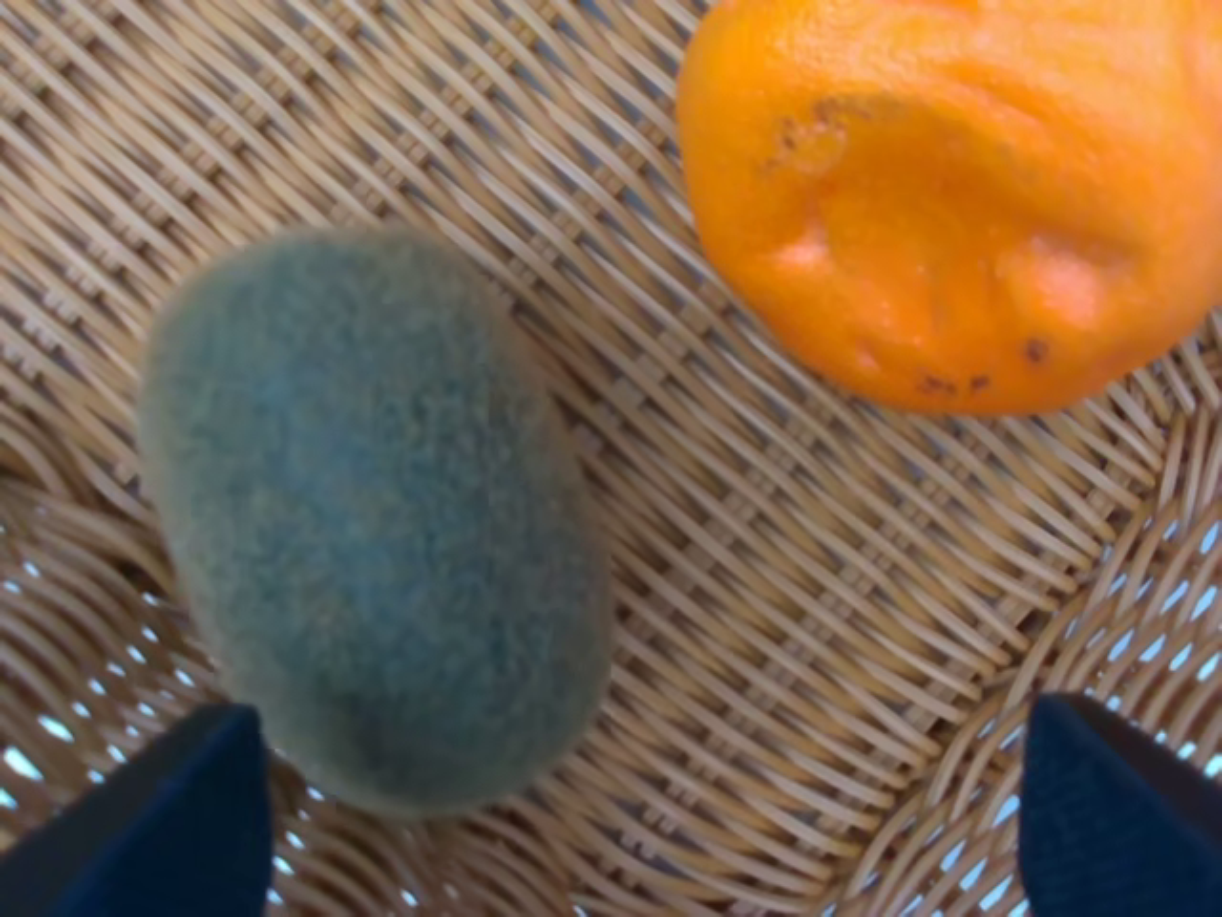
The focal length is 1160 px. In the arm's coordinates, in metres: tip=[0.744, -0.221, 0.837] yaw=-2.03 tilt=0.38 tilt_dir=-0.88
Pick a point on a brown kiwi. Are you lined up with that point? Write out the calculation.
Brown kiwi: pixel (373, 505)
Where the gripper would land: (548, 625)
Gap right in the picture ≈ -0.027 m
Gap up in the picture ≈ 0.026 m
Picture right, in the arm's axes = (cos(yaw), sin(yaw)) = (cos(-2.03), sin(-2.03)) = (-0.443, -0.896)
Picture up, in the arm's axes = (-sin(yaw), cos(yaw)) = (0.896, -0.443)
Move = gap right · picture right + gap up · picture up = -0.027 · (-0.443, -0.896) + 0.026 · (0.896, -0.443) = (0.035, 0.013) m
New position = tip + move = (0.744, -0.221) + (0.035, 0.013) = (0.779, -0.208) m
Distance to move = √(0.035² + 0.013²) = 0.037 m
Lined up (within 0.02 m)? 0.037 ≥ 0.02, so no
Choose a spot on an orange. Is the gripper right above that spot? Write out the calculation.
Orange: pixel (955, 191)
Where the gripper would land: (548, 625)
Gap right in the picture ≈ 0.036 m
Gap up in the picture ≈ 0.059 m
Picture right, in the arm's axes = (cos(yaw), sin(yaw)) = (cos(-2.03), sin(-2.03)) = (-0.443, -0.896)
Picture up, in the arm's axes = (-sin(yaw), cos(yaw)) = (0.896, -0.443)
Move = gap right · picture right + gap up · picture up = 0.036 · (-0.443, -0.896) + 0.059 · (0.896, -0.443) = (0.037, -0.058) m
New position = tip + move = (0.744, -0.221) + (0.037, -0.058) = (0.781, -0.279) m
Distance to move = √(0.037² + (-0.058)²) = 0.069 m
Lined up (within 0.02 m)? 0.069 ≥ 0.02, so no
